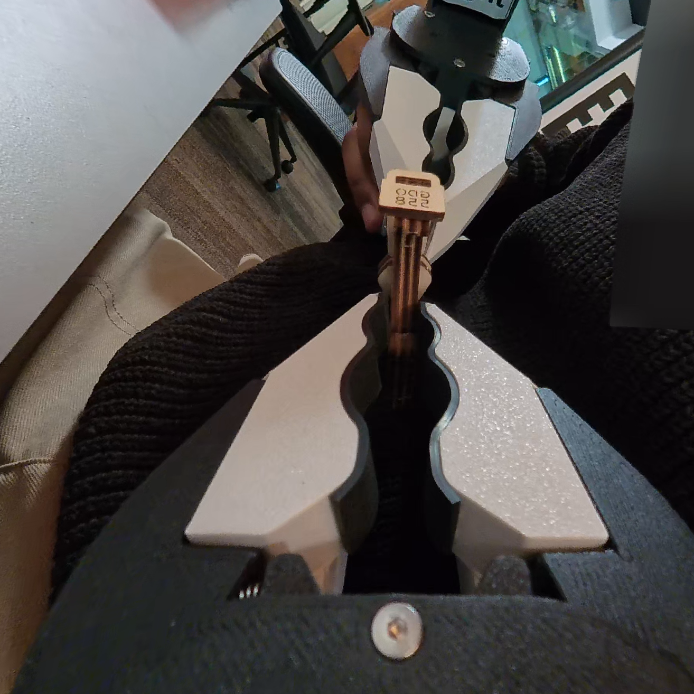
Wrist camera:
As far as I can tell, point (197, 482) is 8 centimeters from the camera.
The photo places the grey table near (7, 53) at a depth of 13 centimeters.
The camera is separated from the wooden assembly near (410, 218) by 11 centimeters.
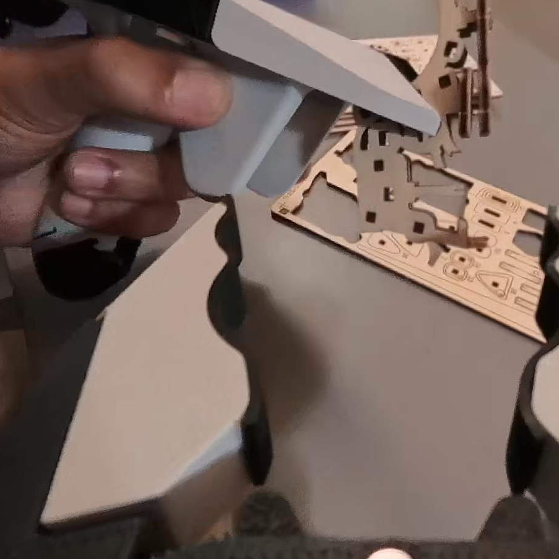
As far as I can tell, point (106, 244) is 20 centimeters from the camera.
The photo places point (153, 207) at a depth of 19 centimeters.
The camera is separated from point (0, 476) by 8 centimeters.
